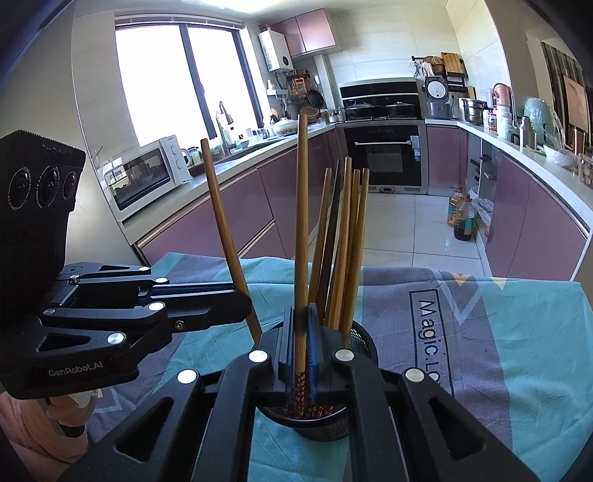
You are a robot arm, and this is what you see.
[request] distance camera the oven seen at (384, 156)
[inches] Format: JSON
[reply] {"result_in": 76}
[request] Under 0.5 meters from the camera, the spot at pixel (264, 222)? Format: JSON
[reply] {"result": false}
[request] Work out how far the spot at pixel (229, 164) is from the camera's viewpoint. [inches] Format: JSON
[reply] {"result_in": 41}
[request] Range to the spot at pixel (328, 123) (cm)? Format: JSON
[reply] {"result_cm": 204}
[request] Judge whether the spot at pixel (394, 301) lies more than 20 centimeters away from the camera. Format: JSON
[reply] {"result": true}
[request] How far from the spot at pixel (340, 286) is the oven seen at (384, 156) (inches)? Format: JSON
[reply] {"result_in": 86}
